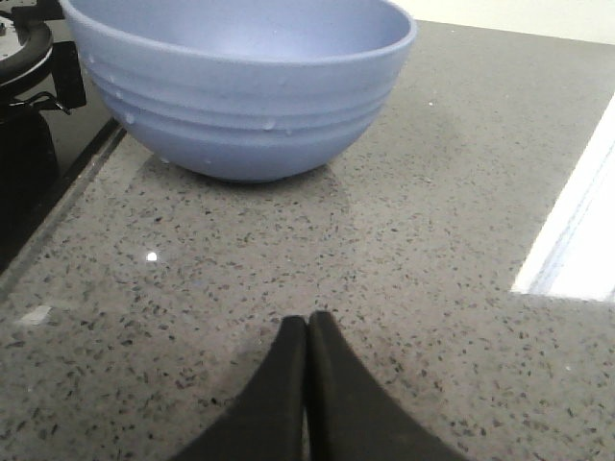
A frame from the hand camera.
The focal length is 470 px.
<question>Give the depth of the spot at (515, 222) relative to the camera. I need it in inches. No need to be exact.</question>
<answer>around 9 in</answer>
<question>which is deeper the spot at (154, 30) or the spot at (522, 261)</question>
<answer>the spot at (154, 30)</answer>
<question>i need the depth for the spot at (522, 436)
I need it in inches. No need to be exact.</question>
<answer>around 5 in</answer>
